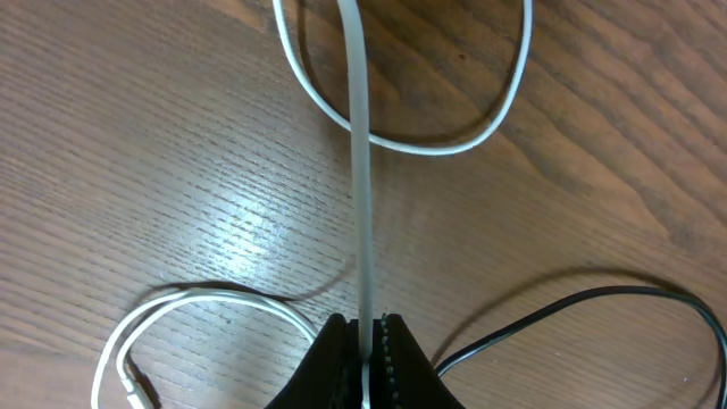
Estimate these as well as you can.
Tell me if the point at (314, 184) is nearer to the camera than 21 centimeters.
1. No
2. Yes
2
How much distance separates the camera from the point at (385, 270)?
1. 18.2 centimeters
2. 12.2 centimeters
1
Find the depth of the point at (710, 253).
1. 19.6 centimeters
2. 28.8 centimeters
1
